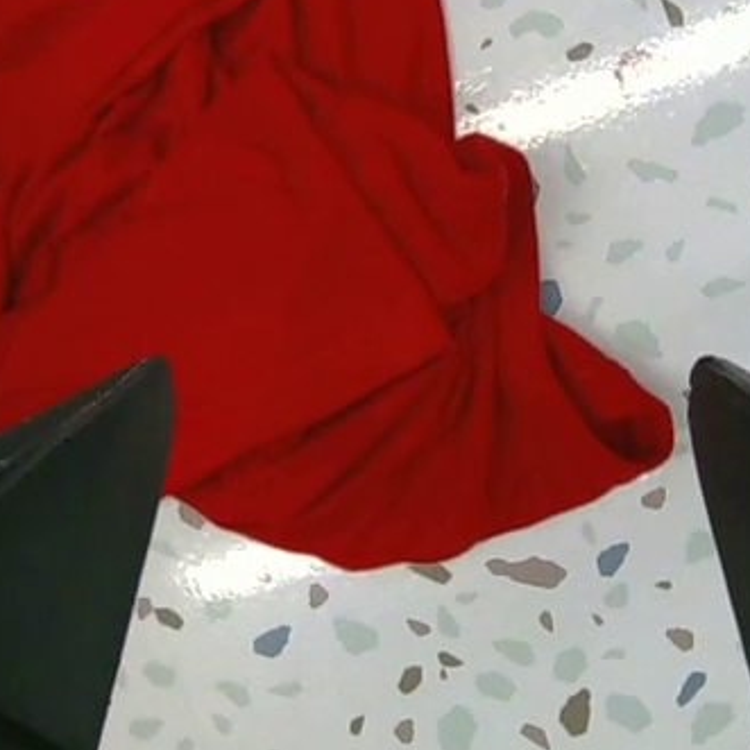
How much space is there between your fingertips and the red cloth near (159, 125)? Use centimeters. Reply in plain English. 24.2 centimetres in a straight line.
